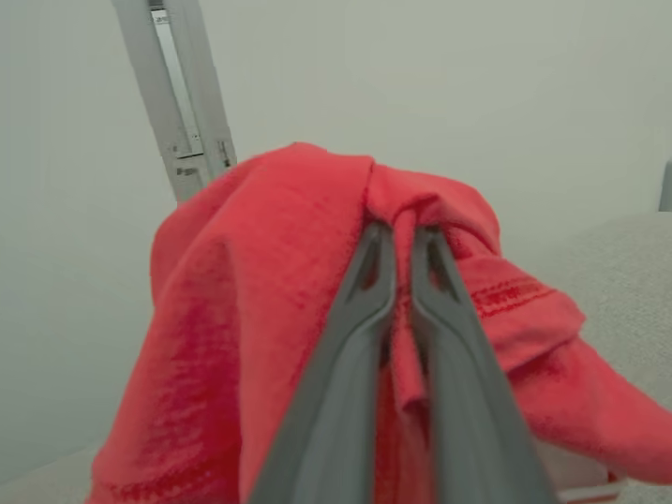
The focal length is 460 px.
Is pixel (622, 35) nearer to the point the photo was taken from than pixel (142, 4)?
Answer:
No.
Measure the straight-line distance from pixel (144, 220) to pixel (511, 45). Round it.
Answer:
58 cm.
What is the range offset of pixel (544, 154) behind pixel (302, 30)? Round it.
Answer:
23 cm.
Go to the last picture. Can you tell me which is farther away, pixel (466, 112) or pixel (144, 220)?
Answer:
Pixel (466, 112).
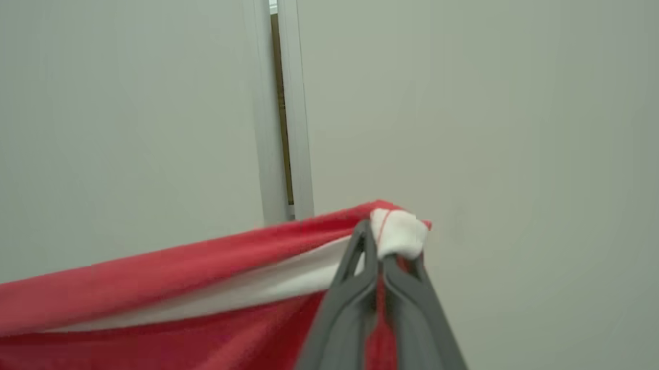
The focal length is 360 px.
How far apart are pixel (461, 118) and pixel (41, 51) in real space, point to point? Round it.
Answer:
71 cm.
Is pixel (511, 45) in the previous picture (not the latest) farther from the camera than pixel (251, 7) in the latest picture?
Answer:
Yes.
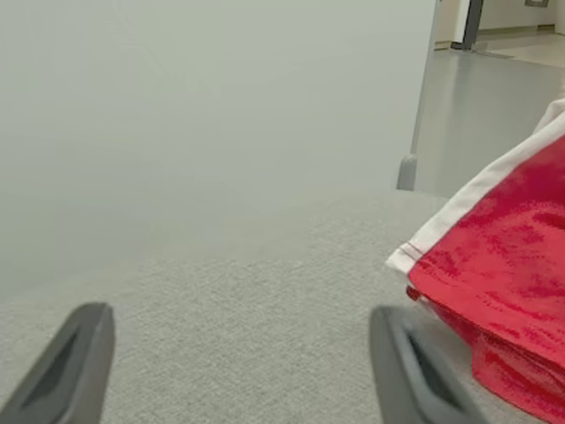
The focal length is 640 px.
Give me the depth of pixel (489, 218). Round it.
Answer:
33 cm.
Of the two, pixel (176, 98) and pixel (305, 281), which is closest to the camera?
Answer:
Pixel (305, 281).
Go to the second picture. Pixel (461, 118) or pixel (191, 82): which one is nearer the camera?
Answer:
Pixel (461, 118).
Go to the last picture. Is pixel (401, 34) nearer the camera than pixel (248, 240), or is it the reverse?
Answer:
Pixel (248, 240).
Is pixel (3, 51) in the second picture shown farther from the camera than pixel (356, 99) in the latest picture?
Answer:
No.
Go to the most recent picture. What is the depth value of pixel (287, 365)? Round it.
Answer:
30 cm.
